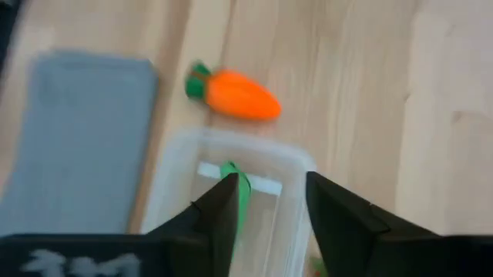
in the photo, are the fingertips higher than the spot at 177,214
Yes.
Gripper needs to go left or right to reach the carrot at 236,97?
Left.
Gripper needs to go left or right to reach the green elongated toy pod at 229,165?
Left.
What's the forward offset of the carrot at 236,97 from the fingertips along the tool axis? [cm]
~12.4 centimetres.
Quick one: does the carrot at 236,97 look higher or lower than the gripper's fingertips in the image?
Higher.
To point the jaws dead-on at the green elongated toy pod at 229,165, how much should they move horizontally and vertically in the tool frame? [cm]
2.7 centimetres to the left, 4.7 centimetres down.
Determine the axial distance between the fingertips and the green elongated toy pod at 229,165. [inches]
~4.4 inches.
